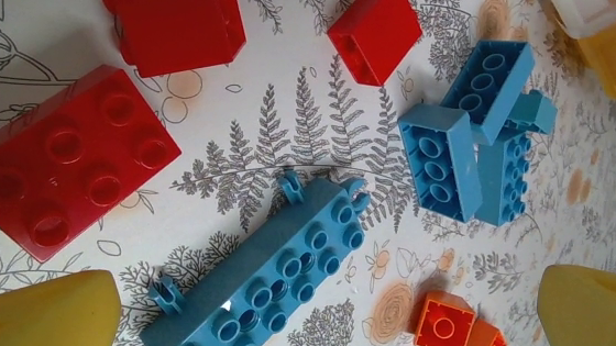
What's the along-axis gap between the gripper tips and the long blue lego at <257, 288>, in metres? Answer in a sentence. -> Moving straight along its axis, the tool tip reaches the level of the long blue lego at <257, 288> after 0.048 metres.
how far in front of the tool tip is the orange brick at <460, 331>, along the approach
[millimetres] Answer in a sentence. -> In the gripper's forward direction, the gap from the tips to the orange brick at <460, 331> measures 118 millimetres.
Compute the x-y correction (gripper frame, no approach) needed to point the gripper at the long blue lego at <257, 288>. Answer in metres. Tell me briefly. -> Shift 0.026 metres left and 0.051 metres down.
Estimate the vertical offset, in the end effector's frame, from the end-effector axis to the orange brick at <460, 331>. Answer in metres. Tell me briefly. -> Go 0.160 metres down.
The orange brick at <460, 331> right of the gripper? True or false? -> True.
